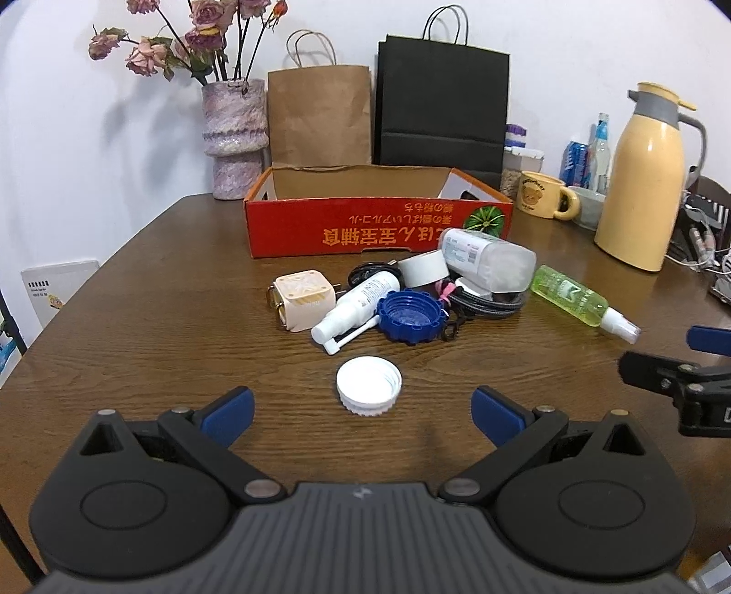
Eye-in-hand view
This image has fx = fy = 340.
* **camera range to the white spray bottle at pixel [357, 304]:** 26.6 cm.
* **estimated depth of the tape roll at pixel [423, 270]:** 31.0 cm.
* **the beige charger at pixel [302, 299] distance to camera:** 26.1 cm.
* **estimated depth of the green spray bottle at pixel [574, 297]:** 29.1 cm.
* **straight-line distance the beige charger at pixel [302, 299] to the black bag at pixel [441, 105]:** 51.1 cm.
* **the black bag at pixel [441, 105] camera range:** 55.3 cm.
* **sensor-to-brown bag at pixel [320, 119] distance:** 59.3 cm.
